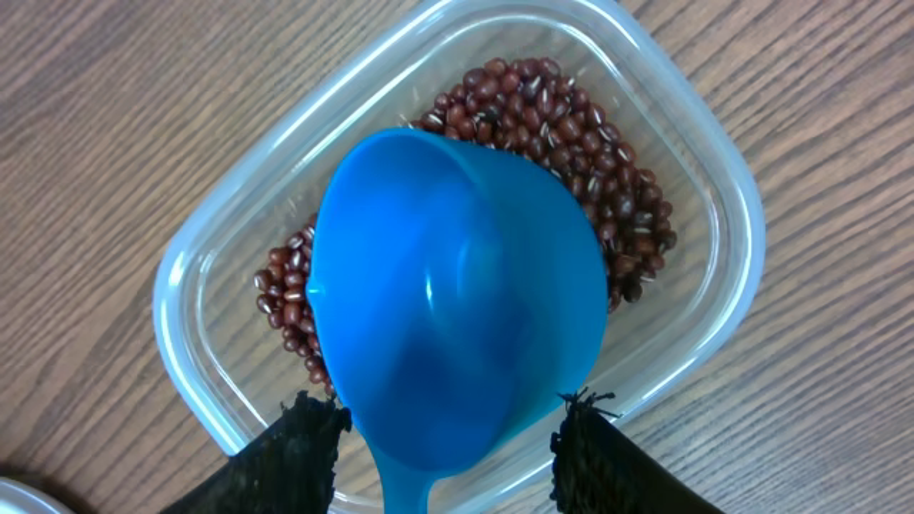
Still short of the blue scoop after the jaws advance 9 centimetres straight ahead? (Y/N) N.
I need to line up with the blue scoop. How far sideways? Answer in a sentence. The arm's lateral step to align the jaws with the blue scoop is 0.2 centimetres right.
